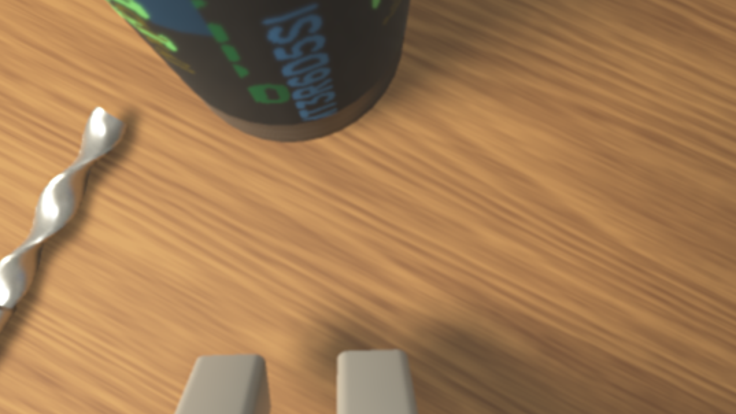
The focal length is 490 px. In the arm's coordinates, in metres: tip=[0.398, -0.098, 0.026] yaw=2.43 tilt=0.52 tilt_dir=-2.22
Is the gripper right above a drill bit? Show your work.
Drill bit: pixel (3, 292)
Spot straight below the gripper: (316, 357)
Gap right in the picture: about -0.077 m
Gap up in the picture: about 0.018 m
Picture right, in the arm's axes = (cos(yaw), sin(yaw)) = (cos(2.43), sin(2.43)) = (-0.757, 0.653)
Picture up, in the arm's axes = (-sin(yaw), cos(yaw)) = (-0.653, -0.757)
Move = gap right * picture right + gap up * picture up = -0.077 * (-0.757, 0.653) + 0.018 * (-0.653, -0.757) = (0.047, -0.064) m
Goal = tip + move = (0.398, -0.098) + (0.047, -0.064) = (0.445, -0.162) m
Distance to move = sqrt(0.047^2 + (-0.064)^2) = 0.079 m
Lined up (within 0.02 m)? 0.079 >= 0.02, so no
